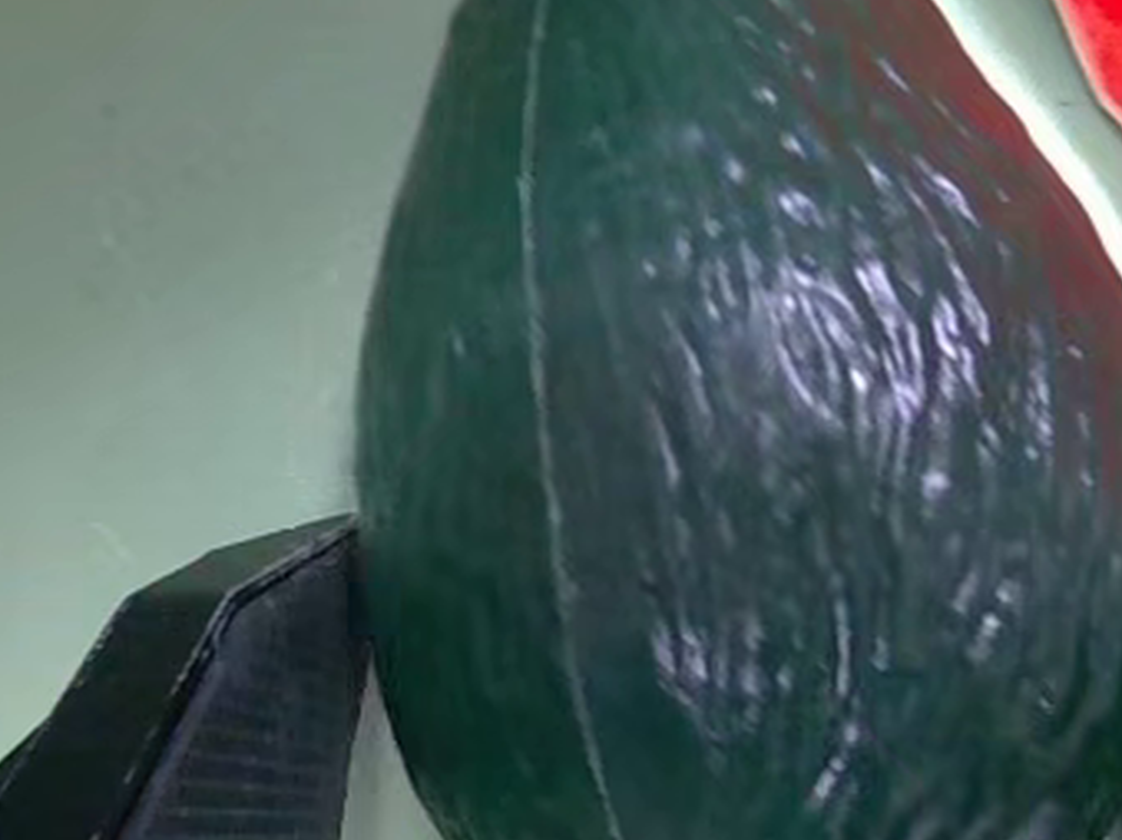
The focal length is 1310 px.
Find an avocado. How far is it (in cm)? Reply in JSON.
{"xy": [789, 583], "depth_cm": 6.8}
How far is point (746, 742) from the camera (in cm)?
6.8
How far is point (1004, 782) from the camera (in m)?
0.073
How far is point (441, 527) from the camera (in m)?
0.074
